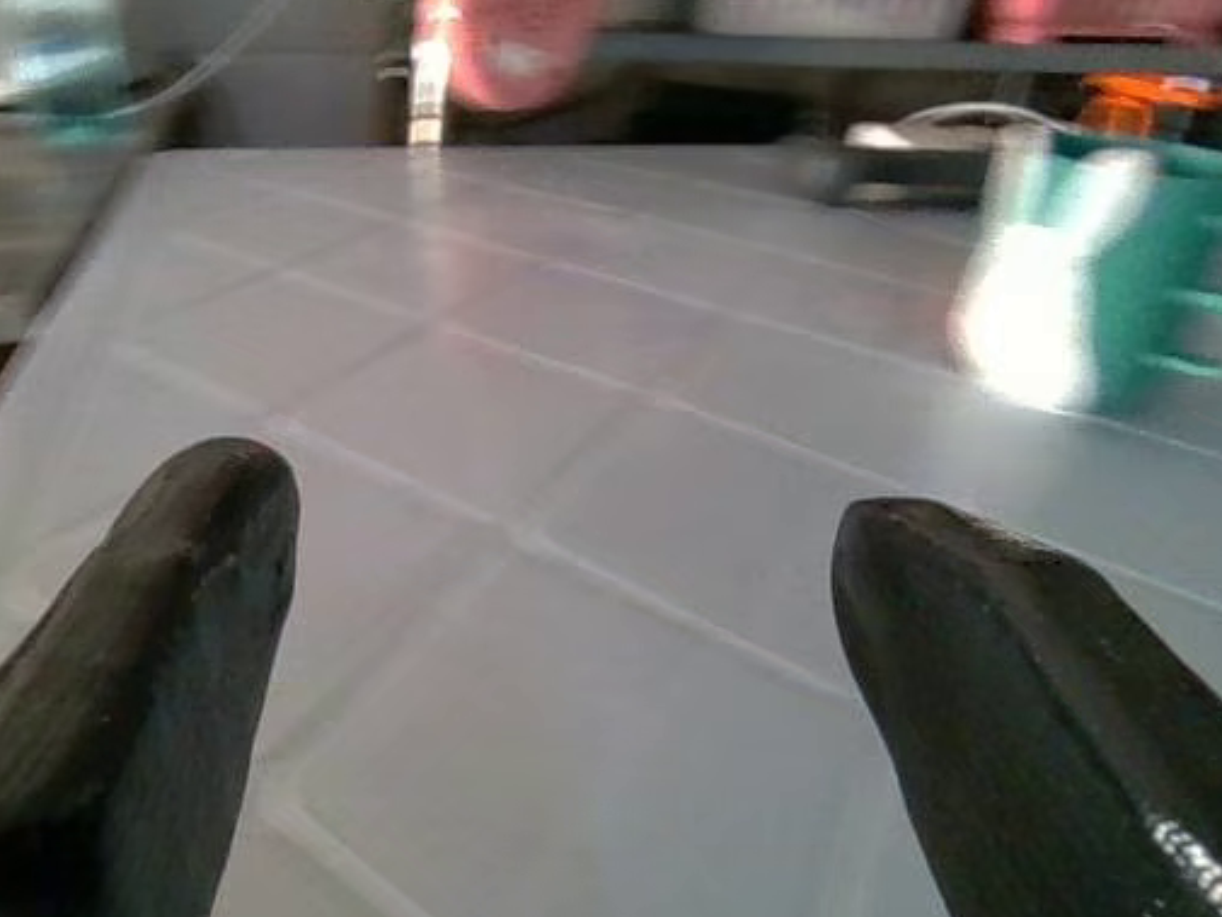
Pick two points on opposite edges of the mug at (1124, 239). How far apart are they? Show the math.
Actual size ≈ 9.7 cm
Edge pixels: (1105, 410), (1136, 140)
Apparent size = √((1136 - 1105)² + (410 - 140)²) = 272 px
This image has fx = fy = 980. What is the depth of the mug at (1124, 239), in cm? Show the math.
Depth = focal length × actual size / apparent size = 980 × 9.7 / 272 = 34.9 cm
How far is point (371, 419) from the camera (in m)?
0.35
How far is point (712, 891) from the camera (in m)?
0.18
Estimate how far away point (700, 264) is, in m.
0.53
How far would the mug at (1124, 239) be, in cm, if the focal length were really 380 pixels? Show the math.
Depth = focal length × actual size / apparent size = 380 × 9.7 / 272 = 13.6 cm
